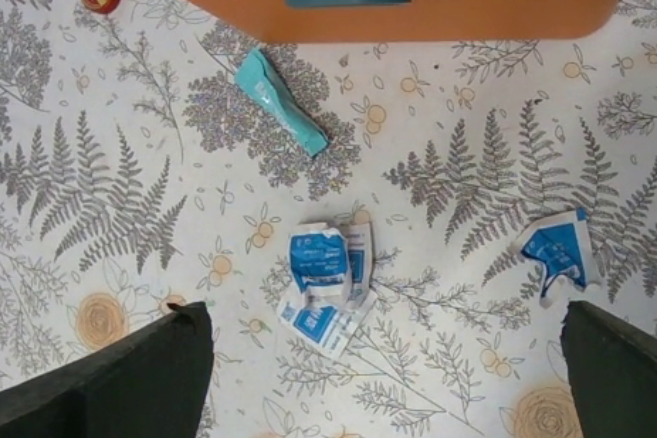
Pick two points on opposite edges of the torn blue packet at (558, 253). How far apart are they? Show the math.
Physical span ≈ 3.7 cm
Edge pixels: (542, 219), (572, 284)
Apparent span = √((572 − 542)² + (284 − 219)²) = 72 px
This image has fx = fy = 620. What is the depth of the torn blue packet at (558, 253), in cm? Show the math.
Depth = focal length × physical span / apparent span = 620 × 3.7 / 72 = 31.9 cm
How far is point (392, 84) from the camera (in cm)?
34.9
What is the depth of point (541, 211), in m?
0.329
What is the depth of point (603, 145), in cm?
32.0
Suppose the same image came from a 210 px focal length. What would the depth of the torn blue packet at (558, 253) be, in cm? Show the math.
Depth = focal length × physical span / apparent span = 210 × 3.7 / 72 = 10.8 cm
